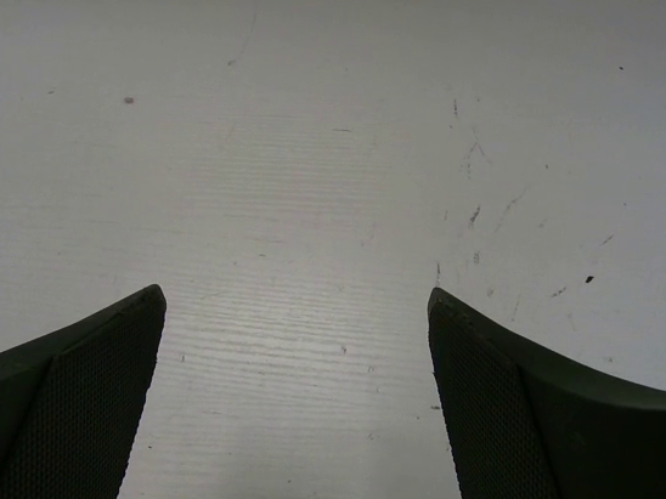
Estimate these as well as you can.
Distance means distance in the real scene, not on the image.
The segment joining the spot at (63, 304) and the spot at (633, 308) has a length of 30.2cm.
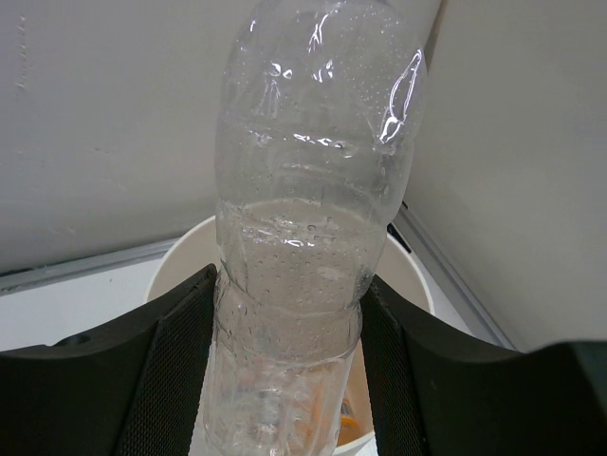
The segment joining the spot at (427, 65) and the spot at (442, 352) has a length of 56.6cm.
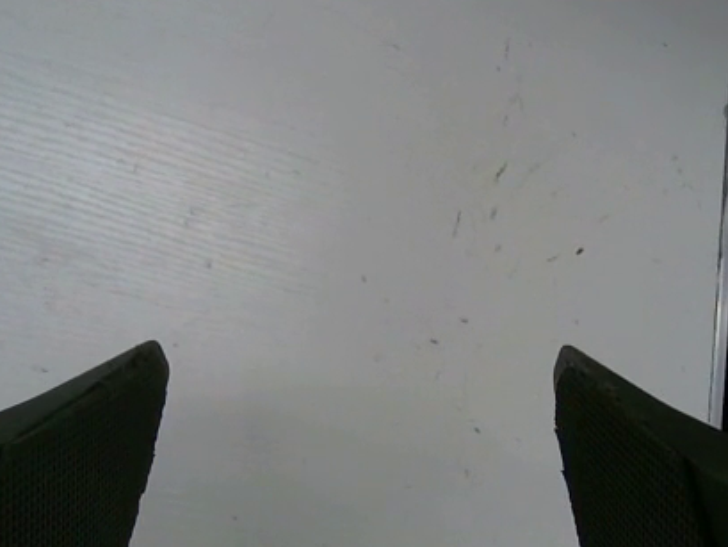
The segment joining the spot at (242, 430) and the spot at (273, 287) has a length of 7.4cm.
